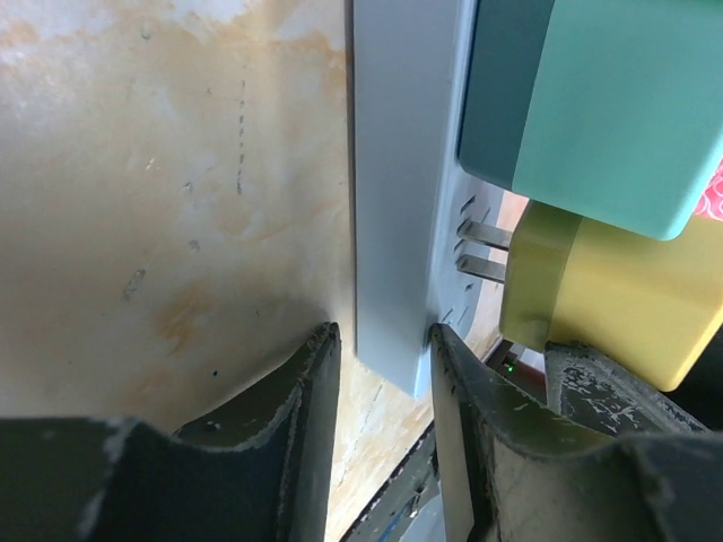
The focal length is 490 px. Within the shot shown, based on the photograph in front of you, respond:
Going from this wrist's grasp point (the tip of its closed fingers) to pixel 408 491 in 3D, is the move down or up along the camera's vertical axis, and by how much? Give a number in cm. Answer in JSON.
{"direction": "down", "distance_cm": 13.9}

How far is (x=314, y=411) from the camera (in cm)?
8.7

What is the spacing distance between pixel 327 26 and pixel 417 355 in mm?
95

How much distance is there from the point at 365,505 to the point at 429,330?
0.179 meters

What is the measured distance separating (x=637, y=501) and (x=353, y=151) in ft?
0.340

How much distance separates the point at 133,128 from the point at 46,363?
3.9cm

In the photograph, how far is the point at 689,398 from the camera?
0.162 m

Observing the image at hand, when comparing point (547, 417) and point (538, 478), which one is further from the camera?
point (547, 417)

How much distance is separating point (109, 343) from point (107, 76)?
0.147ft

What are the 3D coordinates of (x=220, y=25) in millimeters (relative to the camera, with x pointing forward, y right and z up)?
(79, -22, 39)

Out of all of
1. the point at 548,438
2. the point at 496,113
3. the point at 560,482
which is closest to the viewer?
the point at 560,482

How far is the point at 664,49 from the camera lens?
0.070 meters

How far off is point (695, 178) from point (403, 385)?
112 millimetres

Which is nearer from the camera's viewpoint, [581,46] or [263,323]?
[581,46]

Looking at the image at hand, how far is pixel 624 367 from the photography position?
11.4 cm

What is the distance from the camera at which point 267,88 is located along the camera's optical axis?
9.2 cm

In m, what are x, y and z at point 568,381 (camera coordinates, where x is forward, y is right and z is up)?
(0.114, 0.049, -0.026)

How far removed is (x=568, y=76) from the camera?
0.080 meters

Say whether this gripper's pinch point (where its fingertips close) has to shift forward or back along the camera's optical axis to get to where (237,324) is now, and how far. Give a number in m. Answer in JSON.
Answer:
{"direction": "back", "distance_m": 0.035}

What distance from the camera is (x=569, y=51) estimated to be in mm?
78

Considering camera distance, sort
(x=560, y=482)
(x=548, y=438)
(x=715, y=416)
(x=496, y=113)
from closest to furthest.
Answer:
(x=560, y=482)
(x=548, y=438)
(x=496, y=113)
(x=715, y=416)

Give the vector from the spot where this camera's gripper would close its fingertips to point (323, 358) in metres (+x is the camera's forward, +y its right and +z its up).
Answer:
(-0.035, -0.016, -0.001)

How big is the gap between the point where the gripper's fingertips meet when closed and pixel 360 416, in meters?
0.075

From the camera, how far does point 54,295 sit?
0.075 m

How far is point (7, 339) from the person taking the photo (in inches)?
2.83

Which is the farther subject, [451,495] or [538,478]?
[451,495]

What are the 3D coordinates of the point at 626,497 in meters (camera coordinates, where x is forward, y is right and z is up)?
(0.036, 0.020, -0.017)
